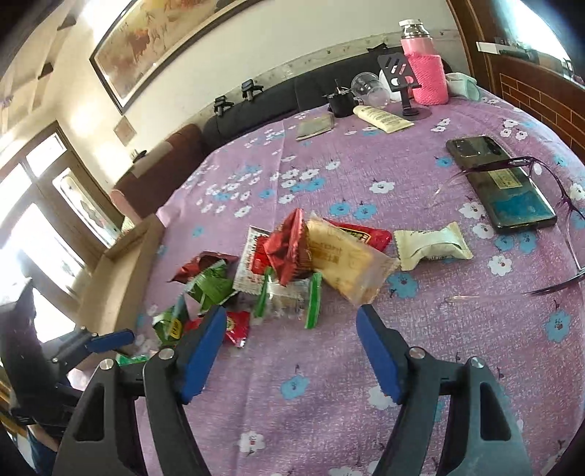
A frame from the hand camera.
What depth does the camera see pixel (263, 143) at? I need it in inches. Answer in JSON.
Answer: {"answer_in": 20.2}
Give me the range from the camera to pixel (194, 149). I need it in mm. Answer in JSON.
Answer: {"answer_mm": 1603}
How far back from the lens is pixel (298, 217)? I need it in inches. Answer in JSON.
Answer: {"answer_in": 5.6}
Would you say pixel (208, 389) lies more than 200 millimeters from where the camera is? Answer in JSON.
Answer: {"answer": false}
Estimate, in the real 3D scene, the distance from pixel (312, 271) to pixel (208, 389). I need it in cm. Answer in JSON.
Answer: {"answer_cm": 12.7}
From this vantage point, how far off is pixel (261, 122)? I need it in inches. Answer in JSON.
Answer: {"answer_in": 53.0}
